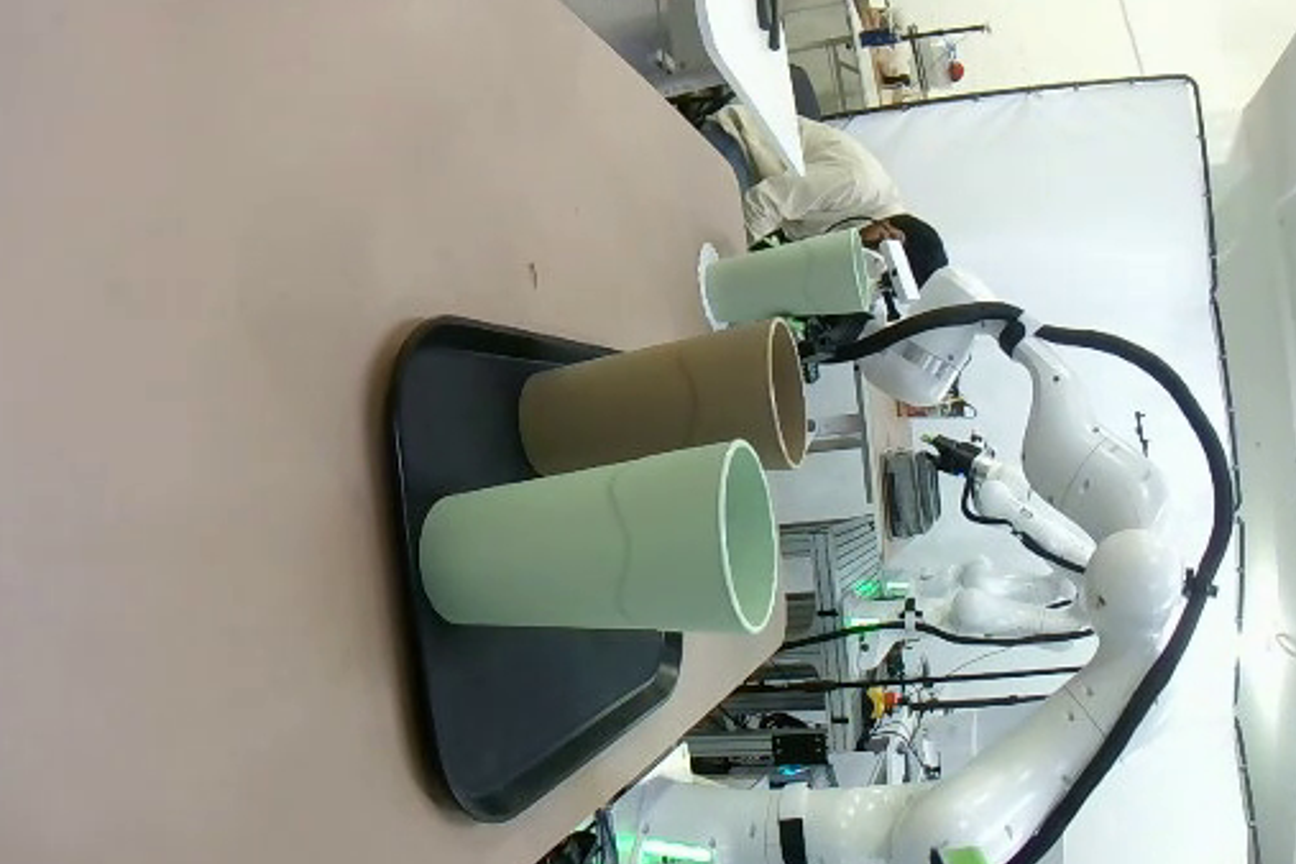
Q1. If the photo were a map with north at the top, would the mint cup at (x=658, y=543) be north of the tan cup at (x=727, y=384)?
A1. no

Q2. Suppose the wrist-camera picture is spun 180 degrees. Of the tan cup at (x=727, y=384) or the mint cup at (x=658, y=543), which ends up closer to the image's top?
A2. the mint cup

